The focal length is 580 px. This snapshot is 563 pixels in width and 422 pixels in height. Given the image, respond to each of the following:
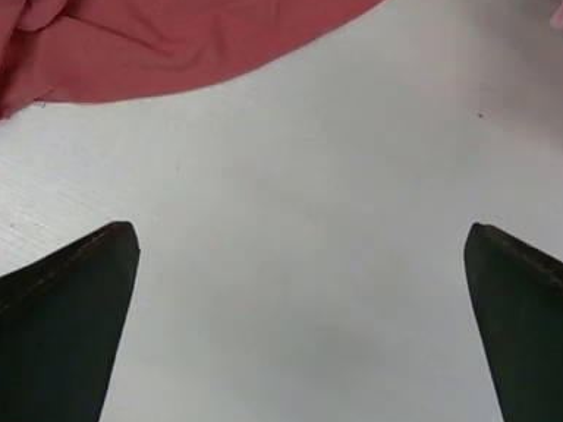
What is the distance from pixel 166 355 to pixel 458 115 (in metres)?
0.22

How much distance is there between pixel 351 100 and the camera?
0.33 m

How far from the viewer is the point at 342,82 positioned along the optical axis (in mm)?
330

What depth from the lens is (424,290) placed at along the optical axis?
0.36 meters

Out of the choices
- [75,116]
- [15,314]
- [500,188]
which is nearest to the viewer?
[15,314]

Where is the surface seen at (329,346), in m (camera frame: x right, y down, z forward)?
(0.029, 0.080, 0.353)

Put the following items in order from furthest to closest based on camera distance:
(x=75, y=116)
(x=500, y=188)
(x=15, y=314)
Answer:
(x=500, y=188) → (x=75, y=116) → (x=15, y=314)

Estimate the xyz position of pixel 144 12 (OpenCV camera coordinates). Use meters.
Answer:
(-0.075, -0.108, 0.307)

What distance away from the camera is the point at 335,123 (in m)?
0.33

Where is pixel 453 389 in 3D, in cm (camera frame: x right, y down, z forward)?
(10.8, 11.0, 36.8)

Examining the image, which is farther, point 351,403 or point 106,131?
point 351,403

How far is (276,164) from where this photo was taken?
1.091 feet

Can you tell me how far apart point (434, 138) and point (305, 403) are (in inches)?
6.95

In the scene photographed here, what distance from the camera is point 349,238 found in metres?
0.34

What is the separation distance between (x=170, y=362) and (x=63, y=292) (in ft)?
0.81

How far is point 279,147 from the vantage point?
1.086 feet

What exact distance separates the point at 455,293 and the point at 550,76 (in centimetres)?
14.7

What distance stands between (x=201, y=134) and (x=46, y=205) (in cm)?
9.3

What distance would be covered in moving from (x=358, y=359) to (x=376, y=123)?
14.2cm

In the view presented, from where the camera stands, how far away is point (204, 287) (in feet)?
1.11

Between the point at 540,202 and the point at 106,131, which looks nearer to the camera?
the point at 106,131

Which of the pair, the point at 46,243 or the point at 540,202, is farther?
the point at 540,202

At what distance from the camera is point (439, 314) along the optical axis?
0.36 m
